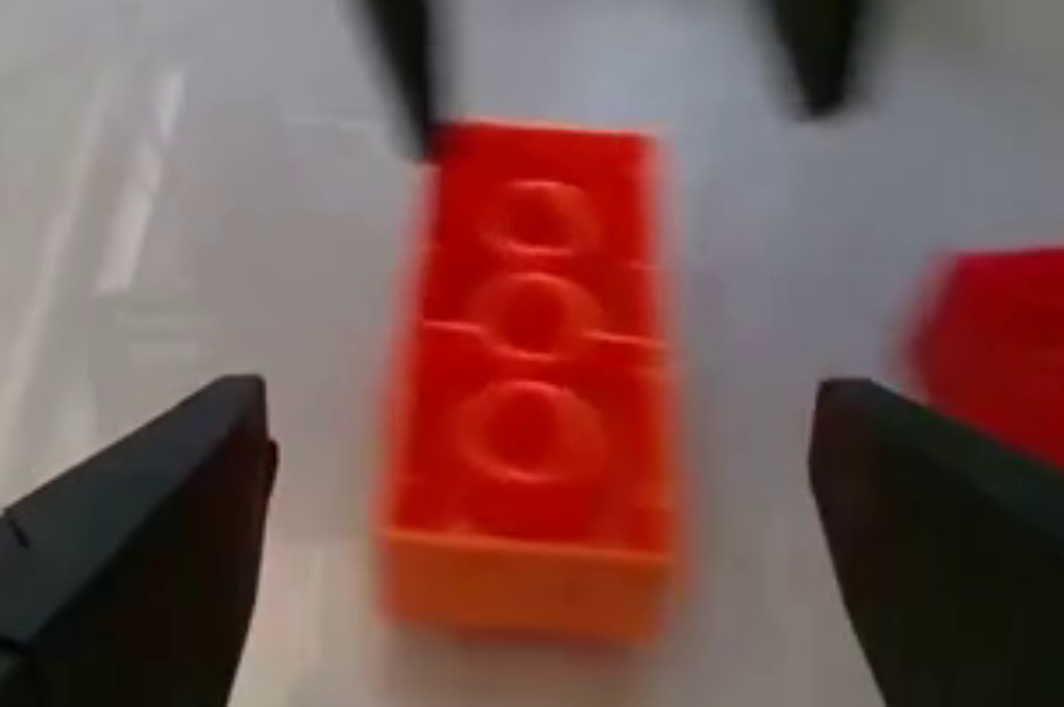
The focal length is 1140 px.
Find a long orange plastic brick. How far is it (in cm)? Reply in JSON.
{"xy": [530, 523], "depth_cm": 11.4}
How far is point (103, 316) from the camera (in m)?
0.162
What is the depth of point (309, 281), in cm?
16.6
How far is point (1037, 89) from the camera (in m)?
0.193
